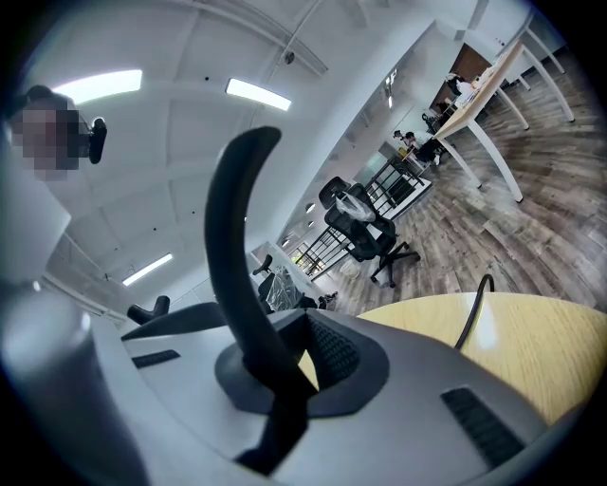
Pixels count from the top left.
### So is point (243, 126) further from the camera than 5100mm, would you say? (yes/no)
no

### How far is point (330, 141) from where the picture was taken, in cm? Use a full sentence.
From the viewpoint of this photo, point (330, 141) is 291.0cm away.

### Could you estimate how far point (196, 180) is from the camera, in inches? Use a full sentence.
In camera coordinates, point (196, 180) has a depth of 105.6in.

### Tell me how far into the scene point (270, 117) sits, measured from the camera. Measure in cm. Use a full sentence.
Relative to the camera, point (270, 117) sits at a depth of 263.1cm.

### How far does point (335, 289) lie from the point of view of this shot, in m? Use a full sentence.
From where the picture was taken, point (335, 289) is about 2.651m away.

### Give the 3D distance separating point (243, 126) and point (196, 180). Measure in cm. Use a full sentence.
Going straight from point (243, 126) to point (196, 180) covers 159.6cm.

